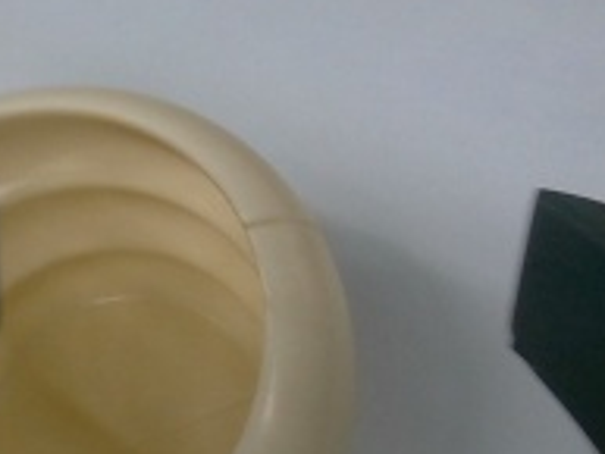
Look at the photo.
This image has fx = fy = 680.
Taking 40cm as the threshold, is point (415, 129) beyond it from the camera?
no

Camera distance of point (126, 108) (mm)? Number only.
115

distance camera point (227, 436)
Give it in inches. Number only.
7.2

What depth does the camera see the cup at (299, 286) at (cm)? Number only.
10.1

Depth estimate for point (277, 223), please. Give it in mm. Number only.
105

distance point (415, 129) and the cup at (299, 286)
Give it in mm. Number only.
142

